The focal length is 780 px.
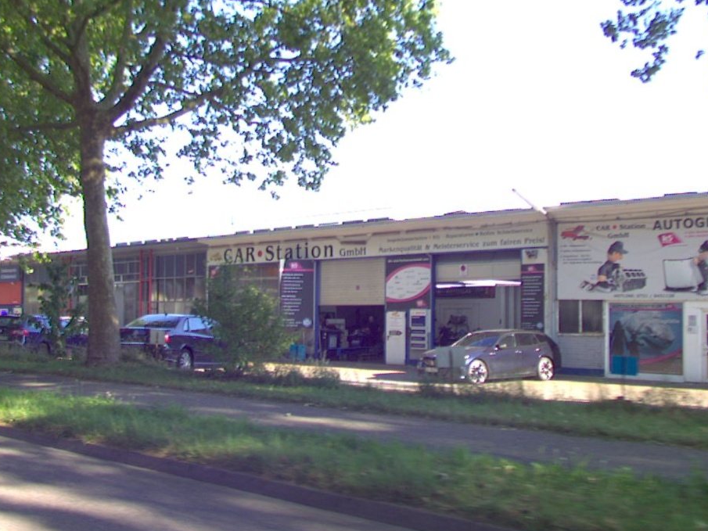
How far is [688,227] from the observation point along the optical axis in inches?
914

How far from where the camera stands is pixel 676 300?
920 inches

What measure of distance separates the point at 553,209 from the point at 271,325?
45.7 ft

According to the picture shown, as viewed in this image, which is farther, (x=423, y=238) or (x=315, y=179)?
(x=423, y=238)

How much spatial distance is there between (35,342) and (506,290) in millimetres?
21529

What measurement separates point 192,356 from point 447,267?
1243 cm

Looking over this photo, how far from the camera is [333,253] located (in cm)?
3165

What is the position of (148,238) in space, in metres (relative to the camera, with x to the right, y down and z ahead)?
(-10.18, -1.29, 38.12)

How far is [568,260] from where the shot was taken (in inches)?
1001

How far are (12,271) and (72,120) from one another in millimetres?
33071

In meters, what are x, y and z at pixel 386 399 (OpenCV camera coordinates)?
(0.42, 1.72, 10.27)

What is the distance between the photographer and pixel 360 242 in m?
30.7

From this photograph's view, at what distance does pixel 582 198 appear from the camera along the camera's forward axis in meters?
24.5

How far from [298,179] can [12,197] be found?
787 cm

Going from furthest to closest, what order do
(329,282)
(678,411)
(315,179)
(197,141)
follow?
(329,282), (197,141), (315,179), (678,411)

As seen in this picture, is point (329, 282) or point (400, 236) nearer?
point (400, 236)

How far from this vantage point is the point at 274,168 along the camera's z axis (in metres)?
21.9

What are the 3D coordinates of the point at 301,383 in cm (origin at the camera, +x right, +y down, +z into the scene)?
(-79, 171, 1160)

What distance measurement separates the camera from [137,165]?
22.6 m

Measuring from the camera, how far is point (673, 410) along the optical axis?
29.5 ft

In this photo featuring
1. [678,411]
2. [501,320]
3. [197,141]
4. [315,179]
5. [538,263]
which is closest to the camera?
[678,411]

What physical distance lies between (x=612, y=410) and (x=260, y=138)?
15.5 m

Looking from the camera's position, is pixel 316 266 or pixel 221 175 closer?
pixel 221 175
